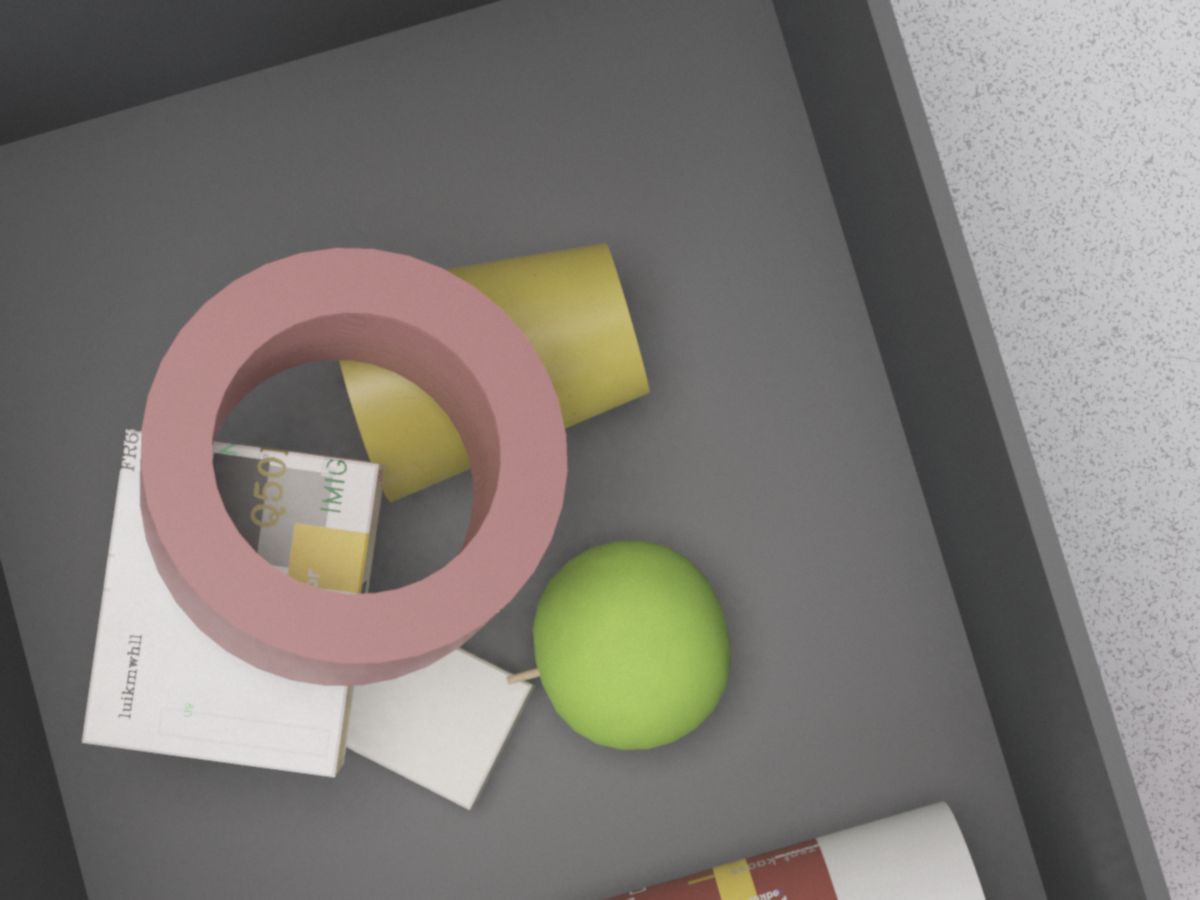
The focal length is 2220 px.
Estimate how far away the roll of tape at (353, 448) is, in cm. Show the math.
True span ≈ 11.8 cm
Edge pixels: (353, 249), (353, 685)
Apparent span = 685 − 249 = 436 px
Distance from the camera = focal length × true span ÷ apparent span = 2220 × 11.8 ÷ 436 = 60.1 cm
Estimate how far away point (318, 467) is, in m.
0.623
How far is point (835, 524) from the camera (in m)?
0.704
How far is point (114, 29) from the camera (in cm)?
65.0
